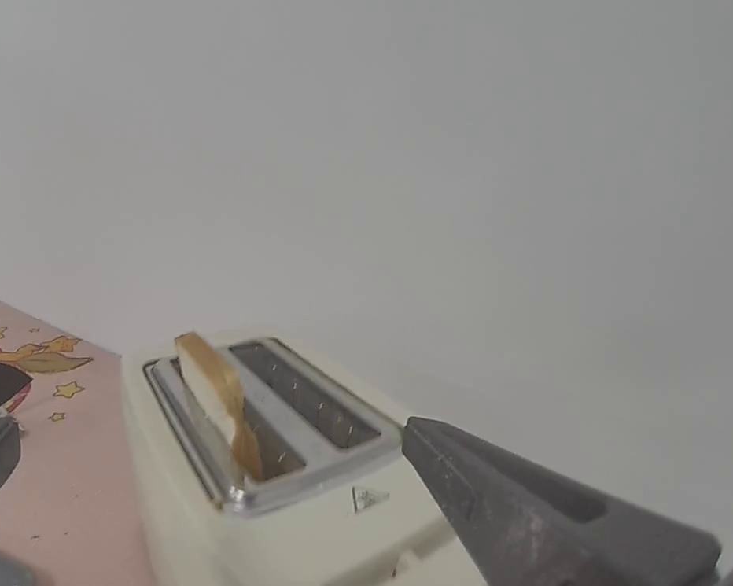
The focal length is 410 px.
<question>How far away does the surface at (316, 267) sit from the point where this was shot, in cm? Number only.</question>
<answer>40.2</answer>
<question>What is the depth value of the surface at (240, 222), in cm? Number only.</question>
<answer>42.0</answer>
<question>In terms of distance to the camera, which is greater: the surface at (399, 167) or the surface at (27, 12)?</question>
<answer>surface at (27, 12)</answer>
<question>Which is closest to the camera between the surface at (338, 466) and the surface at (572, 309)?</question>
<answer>surface at (338, 466)</answer>
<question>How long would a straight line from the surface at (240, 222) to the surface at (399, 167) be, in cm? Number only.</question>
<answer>18.0</answer>
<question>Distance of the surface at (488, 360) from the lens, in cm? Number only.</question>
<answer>37.4</answer>
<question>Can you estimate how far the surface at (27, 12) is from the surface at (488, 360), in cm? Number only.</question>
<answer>88.5</answer>
